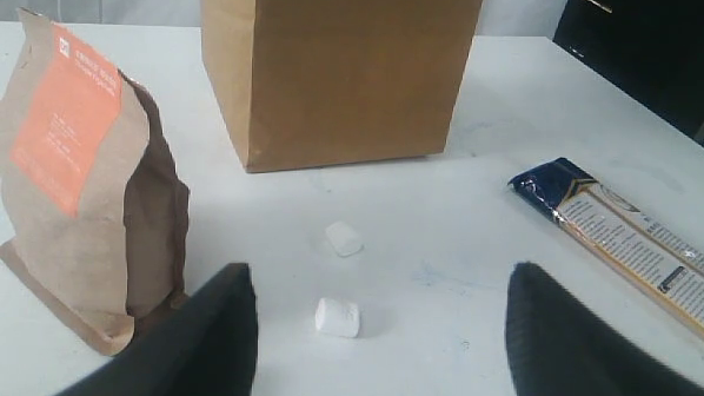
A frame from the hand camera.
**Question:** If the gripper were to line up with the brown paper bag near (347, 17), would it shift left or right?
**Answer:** Left.

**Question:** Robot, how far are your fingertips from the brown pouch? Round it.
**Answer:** Approximately 9 inches.

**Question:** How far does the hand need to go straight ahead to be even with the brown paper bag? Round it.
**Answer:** Approximately 15 inches.

